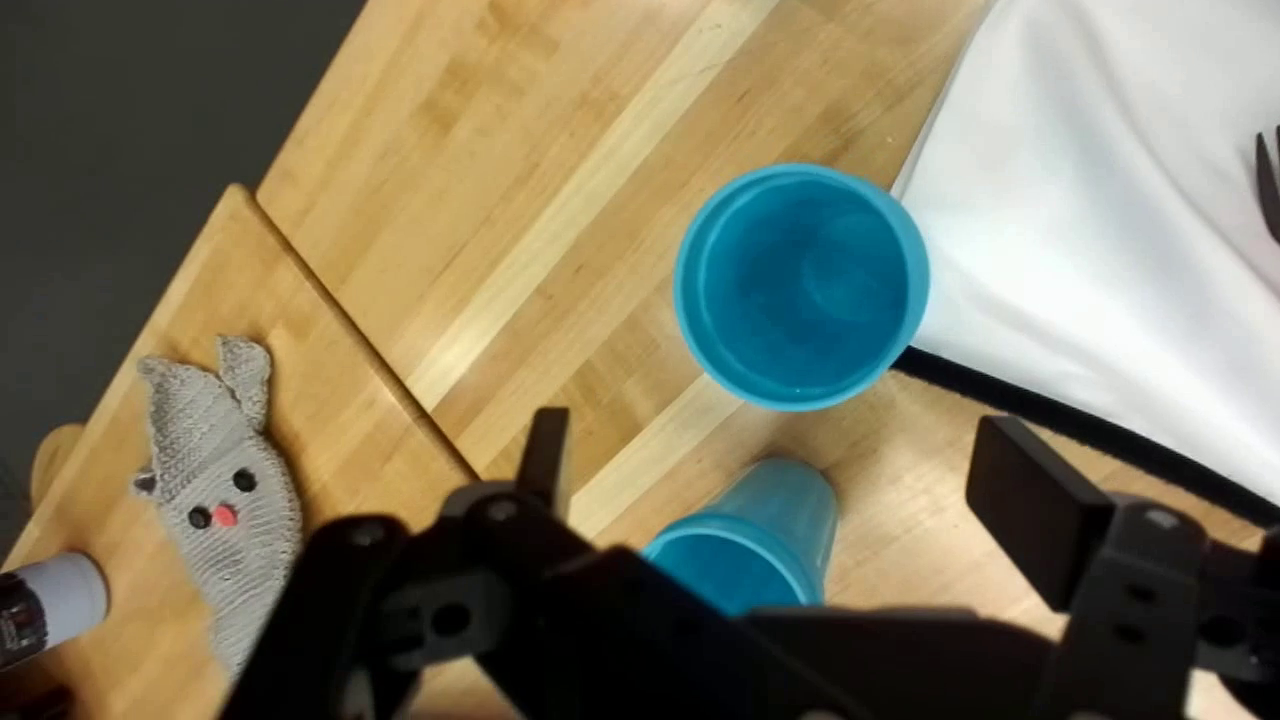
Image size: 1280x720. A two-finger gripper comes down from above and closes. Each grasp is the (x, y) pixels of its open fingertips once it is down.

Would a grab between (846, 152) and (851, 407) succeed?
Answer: Yes

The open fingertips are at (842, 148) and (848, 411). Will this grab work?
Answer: Yes

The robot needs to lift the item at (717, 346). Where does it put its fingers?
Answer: [[848, 362], [891, 179]]

